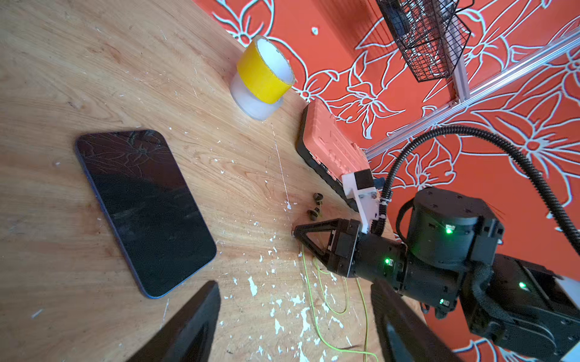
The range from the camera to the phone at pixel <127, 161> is 194 mm.
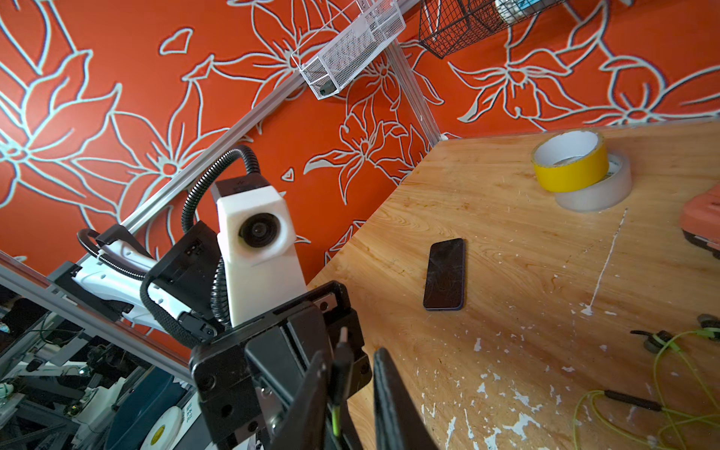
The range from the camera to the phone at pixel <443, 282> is 476 mm.
